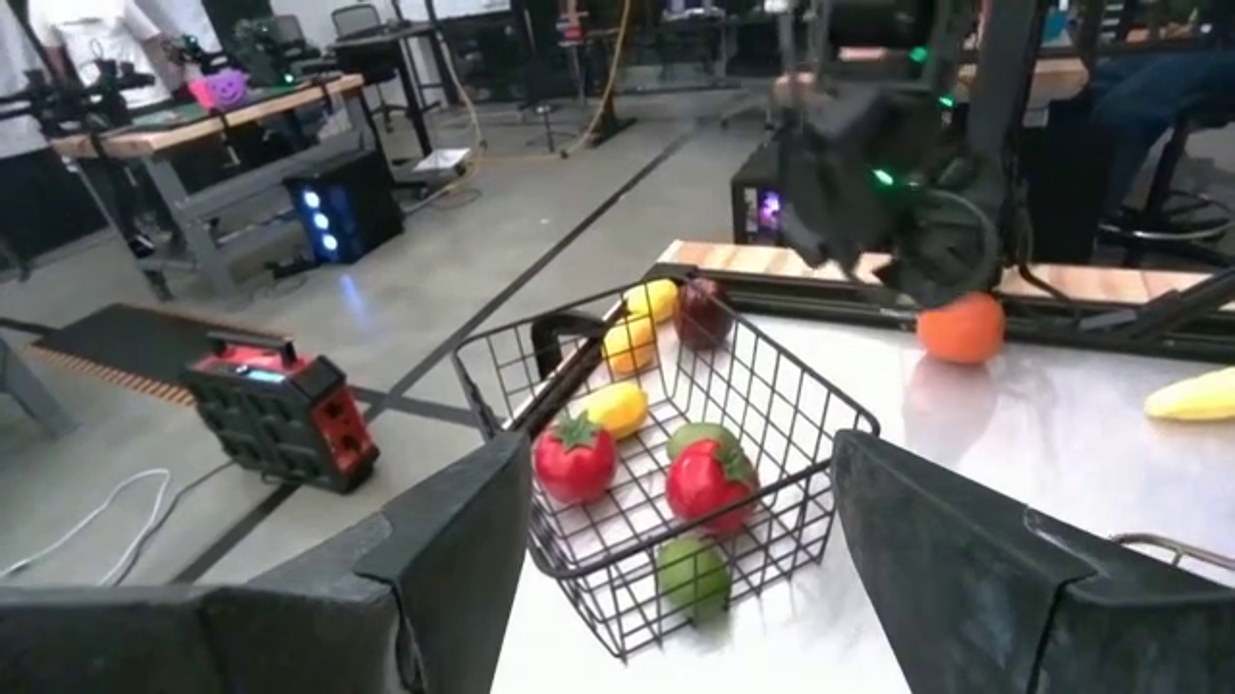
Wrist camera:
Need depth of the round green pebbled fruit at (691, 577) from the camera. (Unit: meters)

about 0.398 m

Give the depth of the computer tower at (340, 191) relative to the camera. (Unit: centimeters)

about 329.6 cm

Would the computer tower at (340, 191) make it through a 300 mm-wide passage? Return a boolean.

false

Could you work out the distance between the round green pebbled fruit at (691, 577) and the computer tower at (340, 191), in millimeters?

about 3433 mm

